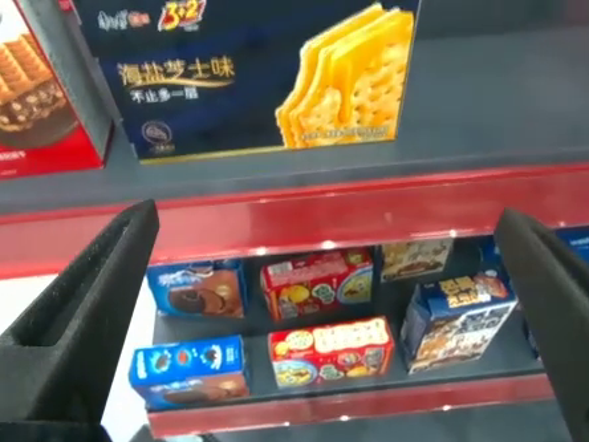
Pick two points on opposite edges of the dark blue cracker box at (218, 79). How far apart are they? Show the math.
True size ~ 15.2 cm
Endpoints: (106, 79), (403, 79)
Size in pixels = 403 - 106 = 297 px
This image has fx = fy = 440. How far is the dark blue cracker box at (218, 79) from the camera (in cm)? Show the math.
Distance from the camera = focal length * true size / size in pixels = 440 * 15.2 / 297 = 22.5 cm
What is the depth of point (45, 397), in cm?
7.0
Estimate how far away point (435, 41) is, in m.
0.339
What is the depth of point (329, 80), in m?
0.226
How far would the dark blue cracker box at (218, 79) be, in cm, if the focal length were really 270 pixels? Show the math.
Distance from the camera = focal length * true size / size in pixels = 270 * 15.2 / 297 = 13.8 cm
